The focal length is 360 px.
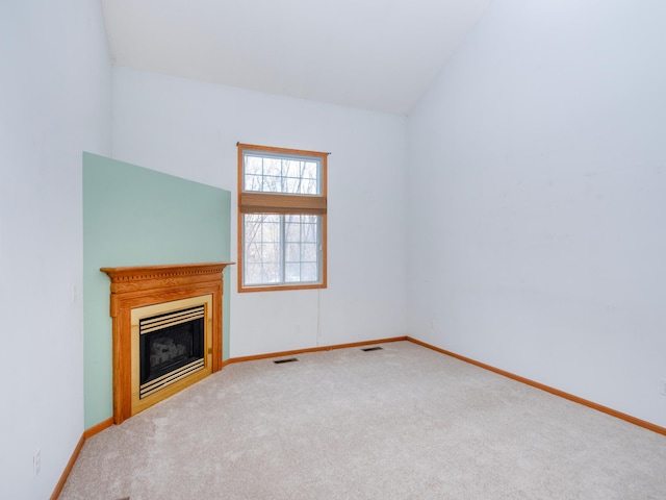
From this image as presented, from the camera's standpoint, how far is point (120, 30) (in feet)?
11.5

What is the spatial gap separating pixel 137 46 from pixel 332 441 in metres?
4.10

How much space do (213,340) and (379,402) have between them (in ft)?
6.24

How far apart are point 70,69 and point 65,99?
0.83 feet

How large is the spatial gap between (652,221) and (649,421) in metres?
1.52

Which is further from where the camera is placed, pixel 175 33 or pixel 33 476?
pixel 175 33

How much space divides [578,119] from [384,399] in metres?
3.05

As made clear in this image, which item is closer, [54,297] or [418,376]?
[54,297]

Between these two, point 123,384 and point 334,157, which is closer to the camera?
point 123,384

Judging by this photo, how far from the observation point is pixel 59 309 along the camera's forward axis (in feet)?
6.84

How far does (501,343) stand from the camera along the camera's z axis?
3.98 m

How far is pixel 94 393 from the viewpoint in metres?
2.64

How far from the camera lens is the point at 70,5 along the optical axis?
226 cm

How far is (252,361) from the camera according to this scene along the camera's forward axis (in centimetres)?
438

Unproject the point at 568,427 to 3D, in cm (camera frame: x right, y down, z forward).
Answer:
(179, 135, 275)

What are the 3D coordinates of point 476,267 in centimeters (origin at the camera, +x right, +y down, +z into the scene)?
(170, 20, 431)

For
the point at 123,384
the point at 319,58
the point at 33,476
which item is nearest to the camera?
the point at 33,476

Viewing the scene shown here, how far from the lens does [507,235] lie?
12.9 ft

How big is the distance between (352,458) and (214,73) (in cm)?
408

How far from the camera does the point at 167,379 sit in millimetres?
3271

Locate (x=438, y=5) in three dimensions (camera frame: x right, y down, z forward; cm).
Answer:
(113, -261, 387)

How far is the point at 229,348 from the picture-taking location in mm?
4289

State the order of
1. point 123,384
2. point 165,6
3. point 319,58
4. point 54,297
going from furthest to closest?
point 319,58 → point 165,6 → point 123,384 → point 54,297
